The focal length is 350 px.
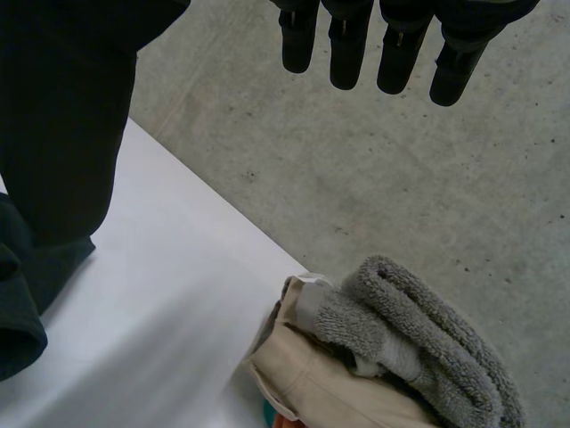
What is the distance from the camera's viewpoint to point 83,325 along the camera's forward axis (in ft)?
0.96

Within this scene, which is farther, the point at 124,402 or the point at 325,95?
the point at 325,95

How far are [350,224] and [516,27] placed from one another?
42.5 centimetres

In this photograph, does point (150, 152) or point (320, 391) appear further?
point (150, 152)

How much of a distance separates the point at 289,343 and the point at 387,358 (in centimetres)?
7.3

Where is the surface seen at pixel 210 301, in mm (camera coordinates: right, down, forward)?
(-87, 111, 430)

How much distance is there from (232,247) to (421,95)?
42.1 cm

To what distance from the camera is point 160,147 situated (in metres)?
0.73

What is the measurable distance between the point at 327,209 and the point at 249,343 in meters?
0.34

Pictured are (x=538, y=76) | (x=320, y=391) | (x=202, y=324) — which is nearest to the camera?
(x=320, y=391)

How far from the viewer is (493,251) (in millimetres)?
642

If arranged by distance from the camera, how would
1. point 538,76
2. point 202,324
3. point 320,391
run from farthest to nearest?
point 538,76
point 202,324
point 320,391

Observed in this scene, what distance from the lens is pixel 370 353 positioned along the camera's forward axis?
0.26 m

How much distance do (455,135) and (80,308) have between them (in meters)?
0.61

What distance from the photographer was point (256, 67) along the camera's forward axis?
66.5cm

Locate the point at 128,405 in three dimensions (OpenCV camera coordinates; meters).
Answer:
(-0.118, 0.149, 0.267)

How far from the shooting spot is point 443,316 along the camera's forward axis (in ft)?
0.84

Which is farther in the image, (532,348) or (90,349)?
(532,348)

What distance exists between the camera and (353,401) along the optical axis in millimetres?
256

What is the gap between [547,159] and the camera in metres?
0.59

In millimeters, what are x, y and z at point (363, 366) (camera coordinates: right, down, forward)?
(62, 117, 264)

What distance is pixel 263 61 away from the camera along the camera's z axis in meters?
0.66

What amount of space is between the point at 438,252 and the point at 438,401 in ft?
1.48
